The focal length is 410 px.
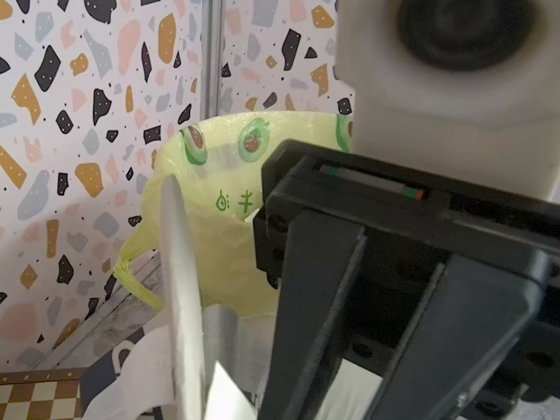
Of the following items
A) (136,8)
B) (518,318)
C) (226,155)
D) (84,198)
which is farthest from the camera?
(136,8)

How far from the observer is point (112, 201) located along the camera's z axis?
2.029 ft

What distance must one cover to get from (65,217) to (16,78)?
0.582 feet

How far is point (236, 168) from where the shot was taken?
436mm

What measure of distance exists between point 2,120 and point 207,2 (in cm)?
44.9

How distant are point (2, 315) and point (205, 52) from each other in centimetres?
55.2

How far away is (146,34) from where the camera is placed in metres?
0.62

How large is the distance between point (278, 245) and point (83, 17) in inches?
19.35

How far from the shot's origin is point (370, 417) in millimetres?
93

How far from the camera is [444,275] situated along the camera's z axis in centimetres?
10.6

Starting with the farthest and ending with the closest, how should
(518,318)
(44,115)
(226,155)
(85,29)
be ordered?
1. (85,29)
2. (44,115)
3. (226,155)
4. (518,318)

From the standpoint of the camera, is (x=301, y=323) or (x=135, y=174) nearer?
(x=301, y=323)

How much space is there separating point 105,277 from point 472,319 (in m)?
0.64

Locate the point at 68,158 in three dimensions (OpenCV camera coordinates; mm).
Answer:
(-282, -65, 508)

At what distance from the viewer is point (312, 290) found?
10.9 cm

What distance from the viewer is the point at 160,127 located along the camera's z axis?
2.329ft

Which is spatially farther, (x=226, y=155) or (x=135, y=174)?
(x=135, y=174)

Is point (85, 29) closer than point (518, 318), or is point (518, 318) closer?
point (518, 318)

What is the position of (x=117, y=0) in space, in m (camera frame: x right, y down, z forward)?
(-0.222, -0.260, 0.552)

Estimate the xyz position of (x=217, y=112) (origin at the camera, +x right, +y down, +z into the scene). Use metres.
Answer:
(-0.132, -0.178, 0.834)

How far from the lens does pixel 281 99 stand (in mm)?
792

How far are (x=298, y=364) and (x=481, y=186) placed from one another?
0.233 feet

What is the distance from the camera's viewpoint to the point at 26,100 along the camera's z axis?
430 mm
